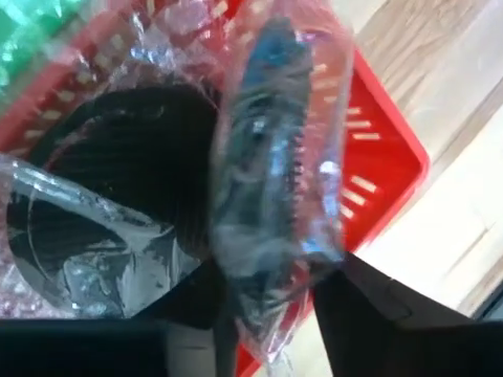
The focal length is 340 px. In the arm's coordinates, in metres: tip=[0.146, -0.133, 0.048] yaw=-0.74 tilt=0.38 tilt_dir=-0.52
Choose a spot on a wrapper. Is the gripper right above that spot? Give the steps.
Wrapper: at (277, 158)
Spot straight below the gripper: (225, 198)
Error right in the image ≈ -0.012 m, ignoring height (the point only appears right of the landing spot because of the viewpoint)
Error up in the image ≈ 0.034 m
Image right, in the arm's axes = (cos(yaw), sin(yaw)) = (cos(-0.74), sin(-0.74)) = (0.738, -0.674)
Image up, in the arm's axes = (-sin(yaw), cos(yaw)) = (0.674, 0.738)
Move = error right * image right + error up * image up = -0.012 * (0.738, -0.674) + 0.034 * (0.674, 0.738) = (0.014, 0.033) m
Goal = tip + move = (0.146, -0.133) + (0.014, 0.033) = (0.160, -0.100) m
Length of the move = sqrt(0.014^2 + 0.033^2) = 0.036 m
Lined up (within 0.02 m)? 0.036 >= 0.02, so no
